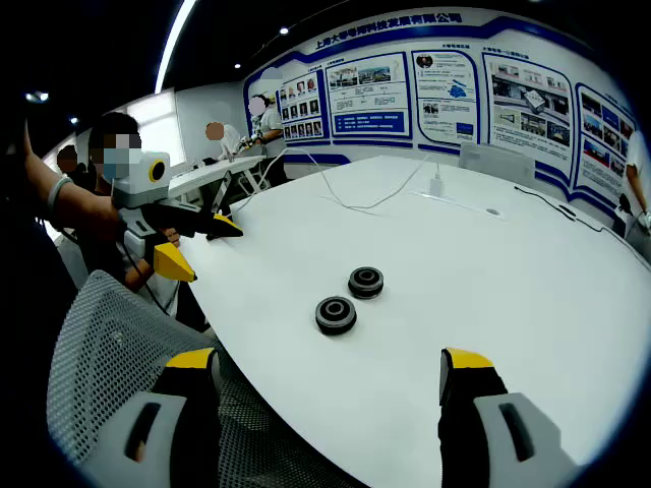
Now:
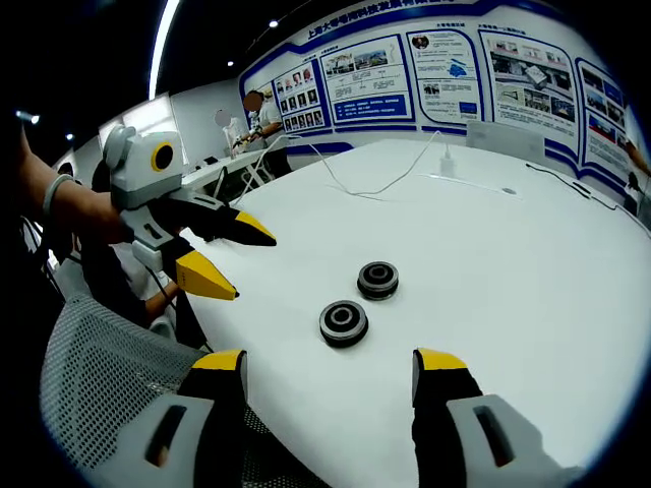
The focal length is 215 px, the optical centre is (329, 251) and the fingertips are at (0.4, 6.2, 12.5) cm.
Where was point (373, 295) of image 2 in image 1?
[361, 294]
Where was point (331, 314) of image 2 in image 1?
[326, 306]
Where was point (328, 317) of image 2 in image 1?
[323, 309]
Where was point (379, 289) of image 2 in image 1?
[367, 289]
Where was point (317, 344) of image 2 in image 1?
[312, 331]
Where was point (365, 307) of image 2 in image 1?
[354, 303]
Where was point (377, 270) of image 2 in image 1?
[366, 274]
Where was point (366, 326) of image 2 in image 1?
[354, 318]
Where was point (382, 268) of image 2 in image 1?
[370, 272]
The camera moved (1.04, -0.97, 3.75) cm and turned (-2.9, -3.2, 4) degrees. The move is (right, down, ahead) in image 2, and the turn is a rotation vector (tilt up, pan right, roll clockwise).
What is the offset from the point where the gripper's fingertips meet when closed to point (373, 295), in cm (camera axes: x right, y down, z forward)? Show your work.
Match in image 1: (361, 294)
Lens distortion: small
Without the rotation = (361, 294) rotated by (2.9, 3.2, -4) degrees = (376, 280)
Disparity in y = 280 - 295 = -15 px
Pixels from centre = 280 - 251 = 29 px
Depth = (focal length · move down - pixels from centre · move ahead) / disparity = (215 · (-0.97) - 29 · 3.75) / (-15) = (-208.55 - 108.75) / (-15) = -317.3 / (-15) = 21.2 cm
Right of the camera ≈ 4.5 cm
Down from the camera ≈ 4.5 cm
Offset = (right, down, depth) - fingertips = (4.5, 4.5, 21.2) - (0.4, 6.2, 12.5) = (4.1, -1.7, 8.7) cm
Between the fingers? no
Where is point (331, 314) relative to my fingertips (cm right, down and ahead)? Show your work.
Match in image 1: (326, 306)
Lens distortion: small
Without the rotation = (326, 306) rotated by (2.9, 3.2, -4) degrees = (341, 294)
Disparity in y = 294 - 314 = -20 px
Pixels from centre = 294 - 251 = 43 px
Depth = (focal length · move down - pixels from centre · move ahead) / disparity = (215 · (-0.97) - 43 · 3.75) / (-20) = (-208.55 - 161.25) / (-20) = -369.8 / (-20) = 18.5 cm
Right of the camera ≈ 0.1 cm
Down from the camera ≈ 5.6 cm
Offset = (right, down, depth) - fingertips = (0.1, 5.6, 18.5) - (0.4, 6.2, 12.5) = (-0.3, -0.6, 6.0) cm
Between the fingers? no
